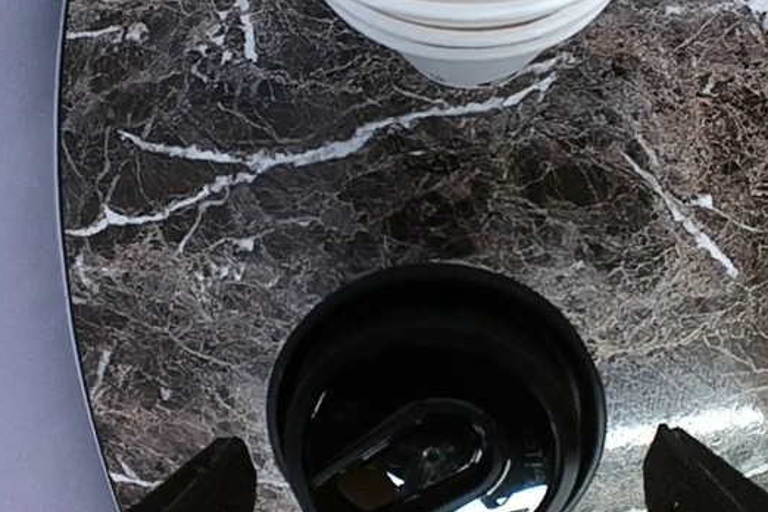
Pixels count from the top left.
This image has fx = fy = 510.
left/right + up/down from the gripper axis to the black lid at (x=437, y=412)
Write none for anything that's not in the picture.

left: 0.3 cm and up: 0.1 cm

